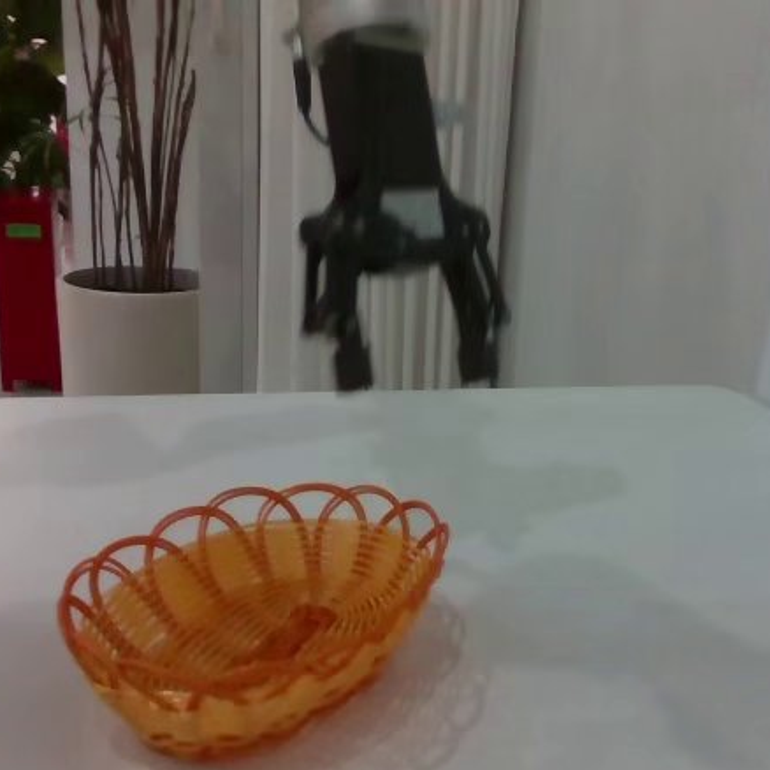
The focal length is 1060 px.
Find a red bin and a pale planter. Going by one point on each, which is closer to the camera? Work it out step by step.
Red bin: pixel (25, 282), depth ≈ 289.0 cm
Pale planter: pixel (129, 324), depth ≈ 222.4 cm
Compare the depths: 222.4 < 289.0
Closer to the camera: pale planter
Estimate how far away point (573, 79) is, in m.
1.371
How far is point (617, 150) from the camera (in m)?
1.219
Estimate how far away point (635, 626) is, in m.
0.474
